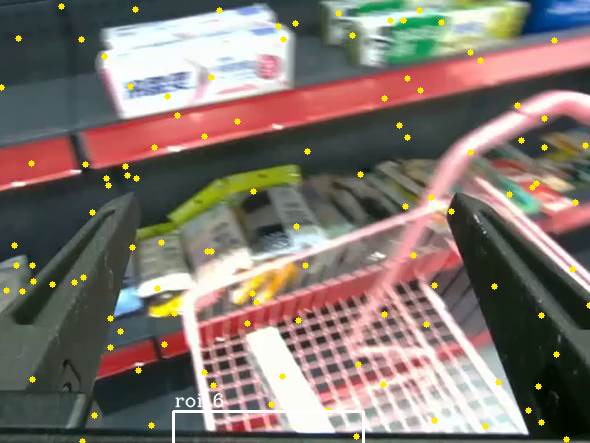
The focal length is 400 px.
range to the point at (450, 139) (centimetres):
99
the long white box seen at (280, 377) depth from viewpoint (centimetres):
52
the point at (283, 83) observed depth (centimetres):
44
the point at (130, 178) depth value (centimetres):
76
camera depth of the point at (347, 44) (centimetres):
50
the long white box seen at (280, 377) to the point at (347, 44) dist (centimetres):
43
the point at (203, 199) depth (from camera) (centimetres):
80
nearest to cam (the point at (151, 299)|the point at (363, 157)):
point at (151, 299)
